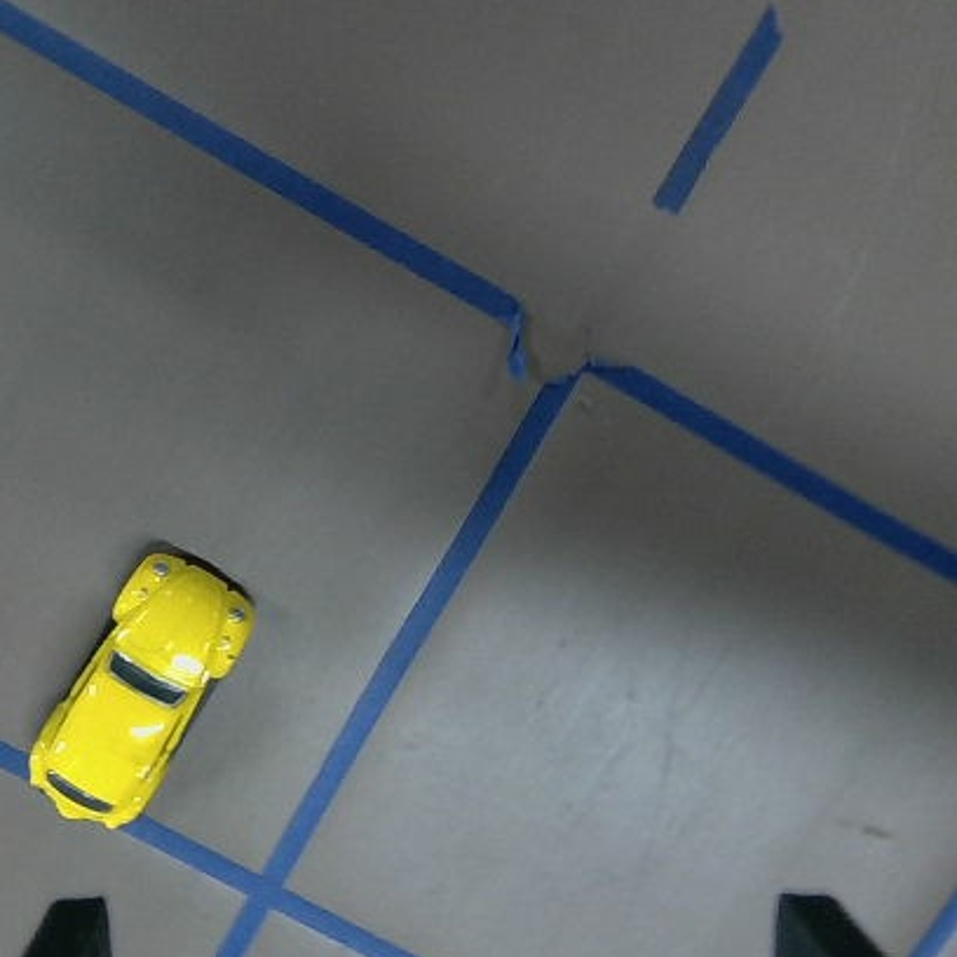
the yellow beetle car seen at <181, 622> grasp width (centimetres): 4
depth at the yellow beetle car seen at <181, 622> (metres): 0.37
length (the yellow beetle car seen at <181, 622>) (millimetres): 99
